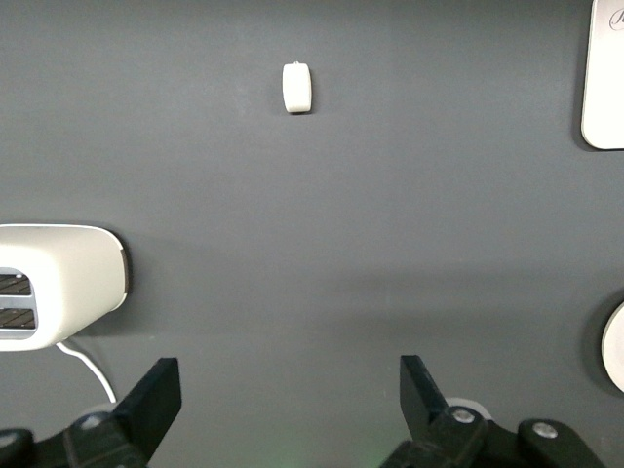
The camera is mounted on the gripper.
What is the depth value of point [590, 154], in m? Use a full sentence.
Point [590, 154] is at a depth of 0.538 m.
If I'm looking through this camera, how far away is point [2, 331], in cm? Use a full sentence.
Point [2, 331] is at a depth of 44.6 cm.
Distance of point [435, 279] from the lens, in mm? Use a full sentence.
Seen from the camera, point [435, 279] lies at a depth of 578 mm.
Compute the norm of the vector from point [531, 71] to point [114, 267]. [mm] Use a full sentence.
The distance separating point [531, 71] and point [114, 267] is roughly 654 mm.
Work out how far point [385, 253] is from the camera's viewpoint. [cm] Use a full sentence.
In camera coordinates, point [385, 253] has a depth of 57.4 cm.
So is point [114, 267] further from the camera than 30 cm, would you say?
yes
